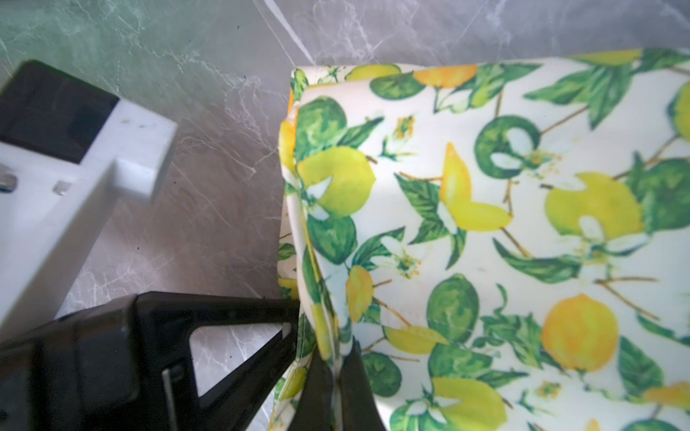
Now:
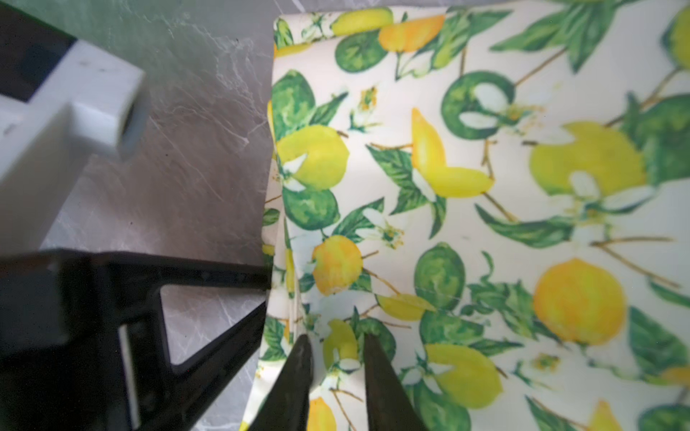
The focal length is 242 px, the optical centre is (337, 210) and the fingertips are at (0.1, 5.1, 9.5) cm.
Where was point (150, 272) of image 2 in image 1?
[185, 314]
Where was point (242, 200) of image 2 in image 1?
[250, 226]
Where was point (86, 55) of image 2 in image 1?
[127, 114]
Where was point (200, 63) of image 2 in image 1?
[209, 97]
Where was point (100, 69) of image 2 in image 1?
[140, 125]
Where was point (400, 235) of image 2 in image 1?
[417, 264]
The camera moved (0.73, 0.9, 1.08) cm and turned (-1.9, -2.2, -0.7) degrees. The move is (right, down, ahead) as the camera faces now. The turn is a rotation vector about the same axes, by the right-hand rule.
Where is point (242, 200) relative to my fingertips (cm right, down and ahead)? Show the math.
In image 1: (250, 226)
Lens distortion: small
Corrected for the turn = (250, 226) rotated by (1.9, 2.2, 0.7) degrees = (260, 217)
Parallax in x = 260 - 242 = 18 px
Pixels from centre = 260 - 337 = -77 px
Depth = (focal length * move right - pixels from centre * move ahead) / parallax = (242 * 0.73 - (-77) * 1.08) / 18 = (176.66 - (-83.16)) / 18 = 259.82 / 18 = 14.4 cm
Right of the camera = (x - centre x) * depth / focal length = (242 - 337) * 14.4 / 242 = -5.7 cm
Down from the camera = (y - centre y) * depth / focal length = (200 - 210) * 14.4 / 242 = -0.6 cm
From the fingertips = (right, down, depth) - fingertips = (-5.7, -0.6, 14.4) - (0.1, 5.1, 9.5) = (-5.8, -5.7, 4.9) cm
Would closing now pinch that exact spot? no
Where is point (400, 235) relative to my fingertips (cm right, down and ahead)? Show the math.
In image 1: (417, 264)
Lens distortion: small, but non-square pixels can throw off triangulation
Depth ≈ 9.6 cm
Right of the camera = (x - centre x) * depth / focal length = (400 - 337) * 9.6 / 242 = 2.5 cm
Down from the camera = (y - centre y) * depth / focal length = (235 - 210) * 9.6 / 242 = 1.0 cm
From the fingertips = (right, down, depth) - fingertips = (2.5, 1.0, 9.6) - (0.1, 5.1, 9.5) = (2.4, -4.1, 0.1) cm
Would closing now pinch that exact spot? no
